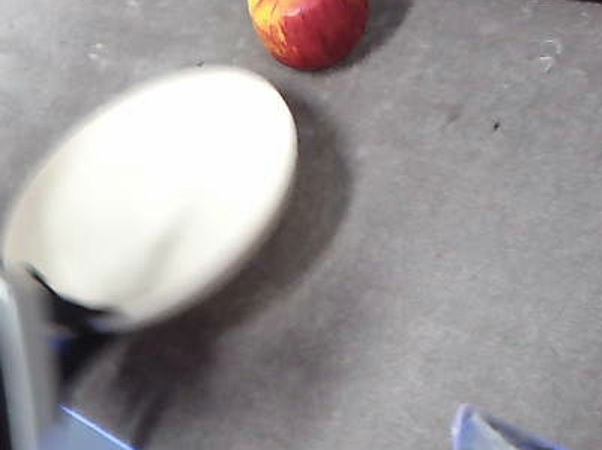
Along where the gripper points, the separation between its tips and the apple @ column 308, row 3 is 31 cm.
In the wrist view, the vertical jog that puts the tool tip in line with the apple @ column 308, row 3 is 9 cm up.
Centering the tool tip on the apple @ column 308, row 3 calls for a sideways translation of 5 cm right.
